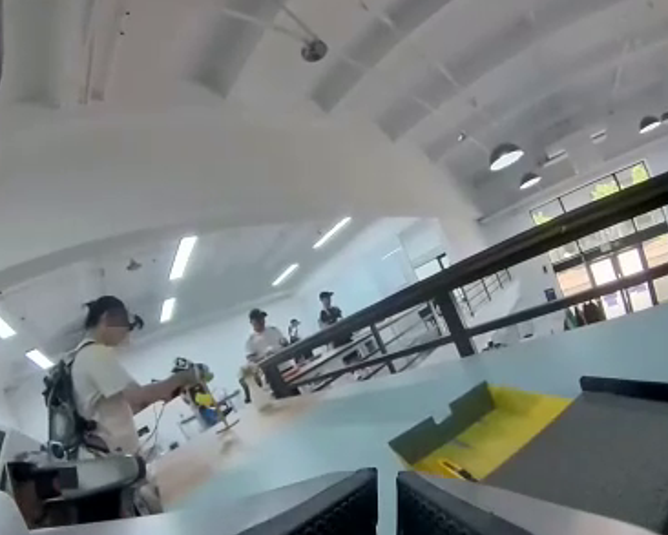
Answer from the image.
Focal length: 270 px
Depth estimate for the spot at (584, 227), please. Give it in mm. Roughly is fine. Spell it out.

five hundred sixty-seven millimetres

Find the distance between the spot at (630, 212) and the tray located at (511, 424). Give it in mm. Roughly is fine. Spell it out.

six hundred forty-nine millimetres

Depth reading at the tray located at (511, 424), in mm? Roughly is fine. Spell it out.

two hundred ninety-one millimetres

From where this photo was taken, how far away is the spot at (526, 349), in mm? Roughly is fine. Spell it out.

five hundred thirty-five millimetres

Tell me how far it is between the spot at (601, 342) and the spot at (526, 349). Give it in mm. Roughly is fine. Spell it out.

one hundred eighty-eight millimetres

Tell me if the spot at (380, 313) is nearer to the camera than 2200 millimetres.

yes

